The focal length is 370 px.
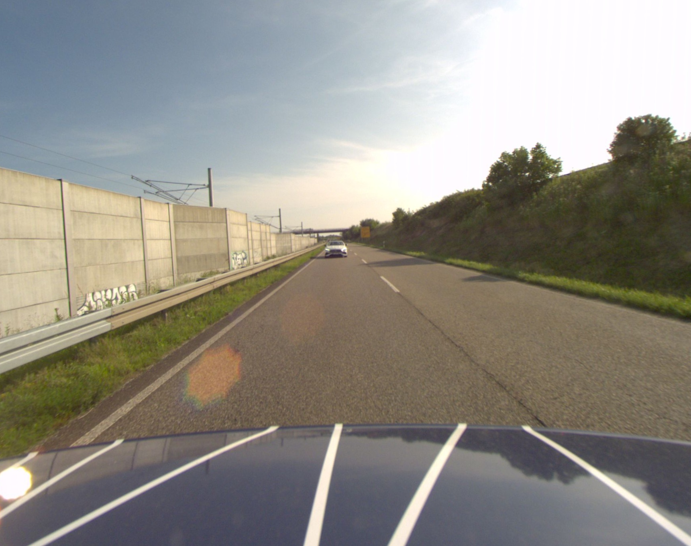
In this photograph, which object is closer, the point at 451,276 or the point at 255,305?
the point at 255,305

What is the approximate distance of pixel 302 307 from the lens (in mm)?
9146

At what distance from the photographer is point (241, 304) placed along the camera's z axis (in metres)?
9.29

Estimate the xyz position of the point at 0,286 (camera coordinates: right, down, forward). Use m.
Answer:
(-9.52, 0.35, 9.95)

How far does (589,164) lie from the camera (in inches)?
852

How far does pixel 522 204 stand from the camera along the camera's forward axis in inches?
992

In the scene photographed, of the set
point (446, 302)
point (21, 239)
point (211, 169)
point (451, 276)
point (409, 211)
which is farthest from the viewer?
point (409, 211)

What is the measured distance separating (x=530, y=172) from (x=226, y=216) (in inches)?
898

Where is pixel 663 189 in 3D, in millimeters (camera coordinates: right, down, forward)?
(11922, -3178, 13746)

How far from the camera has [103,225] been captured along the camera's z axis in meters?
14.3

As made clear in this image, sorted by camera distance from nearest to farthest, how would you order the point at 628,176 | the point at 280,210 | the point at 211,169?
the point at 628,176
the point at 211,169
the point at 280,210

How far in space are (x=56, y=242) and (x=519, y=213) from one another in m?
24.6

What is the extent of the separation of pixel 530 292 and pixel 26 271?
1446 centimetres

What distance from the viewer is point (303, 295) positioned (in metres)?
11.1

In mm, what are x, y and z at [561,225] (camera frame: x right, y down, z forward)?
(10759, -2435, 18375)

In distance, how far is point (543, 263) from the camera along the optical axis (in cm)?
1578

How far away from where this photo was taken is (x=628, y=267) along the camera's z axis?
1152cm

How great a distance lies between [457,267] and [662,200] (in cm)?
781

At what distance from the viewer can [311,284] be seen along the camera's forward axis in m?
13.5

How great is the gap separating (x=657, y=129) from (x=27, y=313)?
1064 inches

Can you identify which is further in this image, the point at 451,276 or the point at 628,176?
the point at 628,176

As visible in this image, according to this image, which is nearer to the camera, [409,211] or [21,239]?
[21,239]

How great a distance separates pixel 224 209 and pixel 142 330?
19.2 metres
